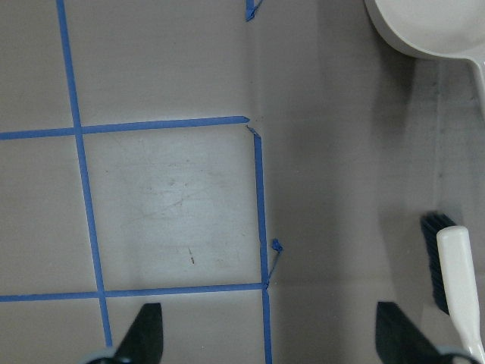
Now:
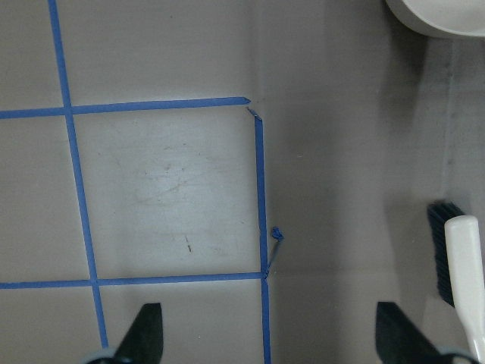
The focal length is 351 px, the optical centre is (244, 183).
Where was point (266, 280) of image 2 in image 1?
[267, 291]
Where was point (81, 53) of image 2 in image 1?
[90, 77]
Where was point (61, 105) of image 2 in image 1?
[72, 126]
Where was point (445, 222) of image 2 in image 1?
[437, 232]
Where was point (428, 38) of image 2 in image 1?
[416, 59]
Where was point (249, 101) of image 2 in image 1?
[248, 120]
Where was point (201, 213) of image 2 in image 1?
[204, 226]
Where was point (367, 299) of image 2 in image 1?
[366, 308]
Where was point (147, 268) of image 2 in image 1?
[152, 280]
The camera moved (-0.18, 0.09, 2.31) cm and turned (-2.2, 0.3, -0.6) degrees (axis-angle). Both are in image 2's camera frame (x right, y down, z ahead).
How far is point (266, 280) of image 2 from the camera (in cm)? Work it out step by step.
Match in image 1: (267, 291)
Lens distortion: small
Without the rotation = (267, 291) rotated by (2.2, -0.3, 0.6) degrees = (264, 277)
Shift in y = 277 − 280 = -3 px, too small to triangulate
Estimated depth ≈ 49.0 cm
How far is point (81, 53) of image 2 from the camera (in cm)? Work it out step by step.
Match in image 1: (90, 77)
Lens distortion: small
Without the rotation = (90, 77) rotated by (2.2, -0.3, 0.6) degrees = (87, 60)
Shift in y = 60 − 53 = 7 px, too small to triangulate
Estimated depth ≈ 43.0 cm
